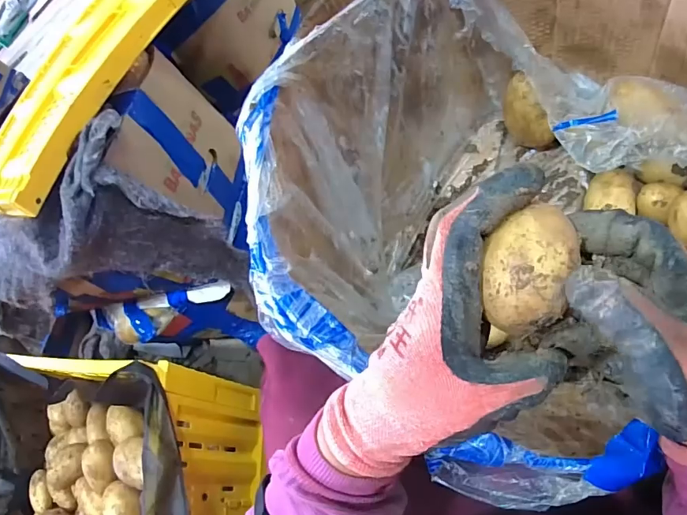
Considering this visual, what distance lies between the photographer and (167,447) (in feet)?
1.520

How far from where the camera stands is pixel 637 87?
0.402 metres

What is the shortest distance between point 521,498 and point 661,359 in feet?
0.409

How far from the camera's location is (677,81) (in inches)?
15.61

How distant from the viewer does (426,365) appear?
0.219 metres

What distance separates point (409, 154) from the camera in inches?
20.36

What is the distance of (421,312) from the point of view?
0.742ft

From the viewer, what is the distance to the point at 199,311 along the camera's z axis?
0.795 meters

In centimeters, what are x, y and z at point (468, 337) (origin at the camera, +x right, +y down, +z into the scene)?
(5.9, 3.8, 22.2)

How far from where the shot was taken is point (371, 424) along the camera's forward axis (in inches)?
9.11

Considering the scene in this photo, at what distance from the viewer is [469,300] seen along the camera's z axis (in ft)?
0.728

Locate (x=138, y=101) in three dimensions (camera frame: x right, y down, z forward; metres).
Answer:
(-0.280, -0.210, 0.586)

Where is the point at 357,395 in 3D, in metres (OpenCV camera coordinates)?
(0.006, 0.070, 0.241)
